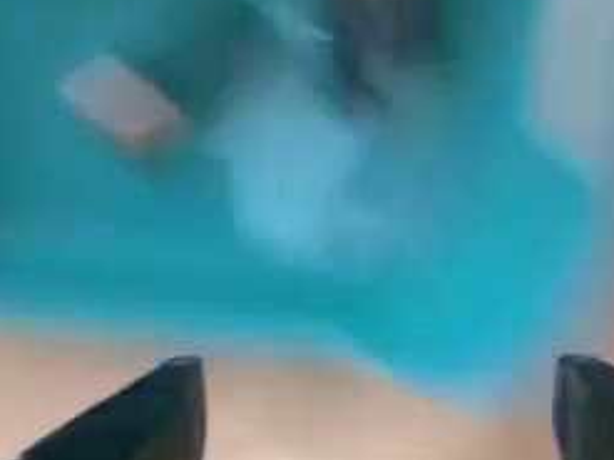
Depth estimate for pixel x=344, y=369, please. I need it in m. 0.220 meters
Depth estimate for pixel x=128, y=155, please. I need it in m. 0.212 meters
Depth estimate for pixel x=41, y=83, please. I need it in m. 0.209 meters
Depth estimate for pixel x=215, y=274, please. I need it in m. 0.215 meters
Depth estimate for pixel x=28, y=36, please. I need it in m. 0.208 meters
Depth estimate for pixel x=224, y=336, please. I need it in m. 0.215 meters
